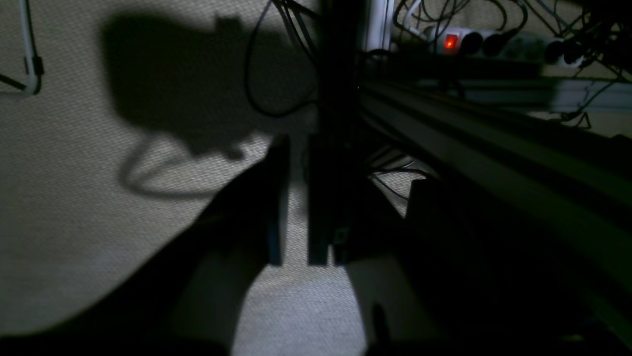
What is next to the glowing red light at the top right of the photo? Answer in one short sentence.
Dark plugs with cables are next to the glowing red light.
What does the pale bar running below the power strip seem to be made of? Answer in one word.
Metal
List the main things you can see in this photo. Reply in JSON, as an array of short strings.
["power strip", "black cables", "gripper fingers", "grey textured surface", "metal bars"]
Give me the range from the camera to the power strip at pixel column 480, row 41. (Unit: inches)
19.2
